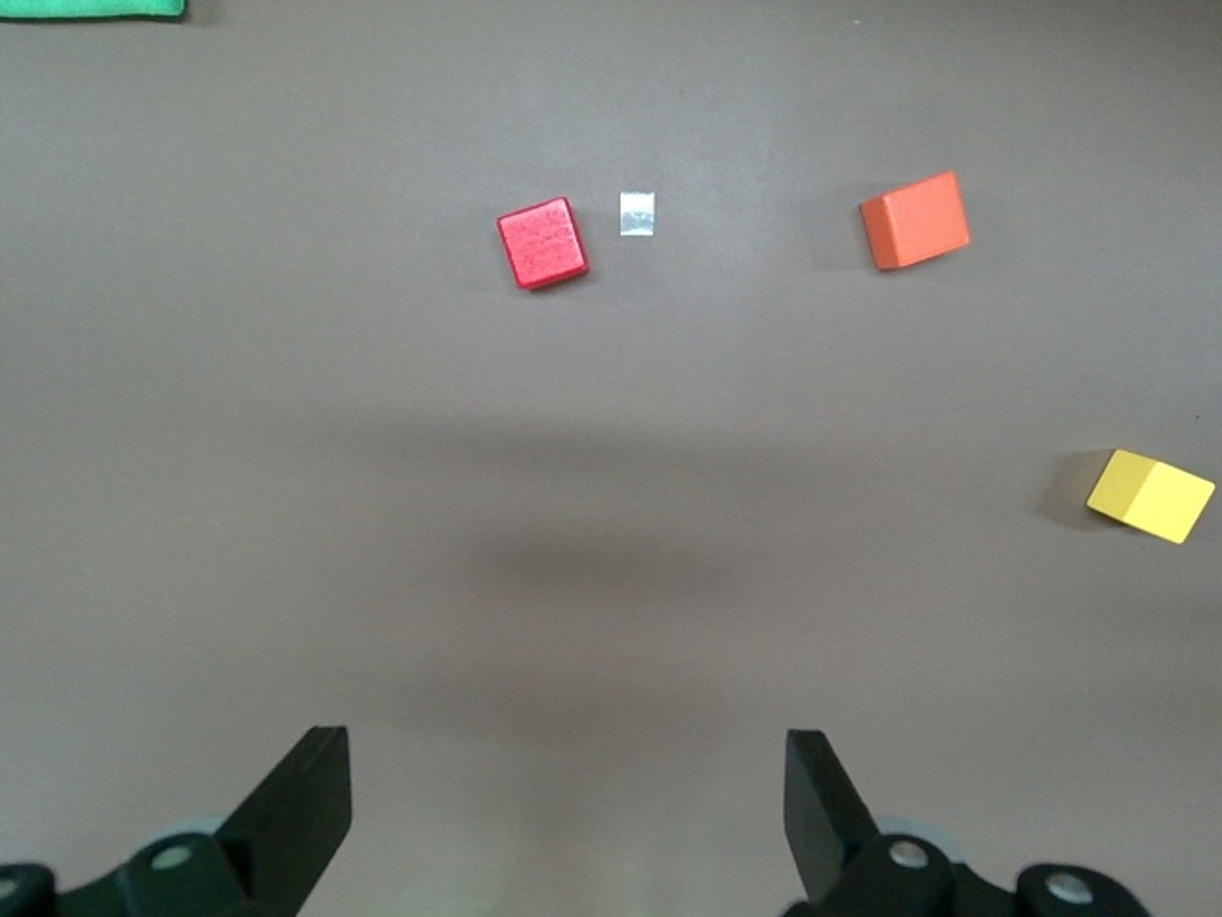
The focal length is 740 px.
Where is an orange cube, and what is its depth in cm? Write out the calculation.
Pixel: (913, 220)
Opposite edges: (905, 187), (928, 256)
Size in the image = √((928 − 905)² + (256 − 187)²) = 73 px
Physical size ≈ 4.8 cm
Depth = focal length × physical size / size in the image = 740 × 4.8 / 73 = 48.7 cm
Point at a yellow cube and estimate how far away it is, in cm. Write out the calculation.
Pixel: (1156, 497)
Opposite edges: (1136, 528), (1164, 463)
Size in the image = √((1164 − 1136)² + (528 − 463)²) = 71 px
Physical size ≈ 5.0 cm
Depth = focal length × physical size / size in the image = 740 × 5.0 / 71 = 52.1 cm
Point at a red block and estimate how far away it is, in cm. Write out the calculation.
Pixel: (541, 237)
Opposite edges: (532, 207), (555, 282)
Size in the image = √((555 − 532)² + (282 − 207)²) = 78 px
Physical size ≈ 5.1 cm
Depth = focal length × physical size / size in the image = 740 × 5.1 / 78 = 48.4 cm
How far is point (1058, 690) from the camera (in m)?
0.62
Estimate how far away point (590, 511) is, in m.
0.58
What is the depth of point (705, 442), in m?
0.57
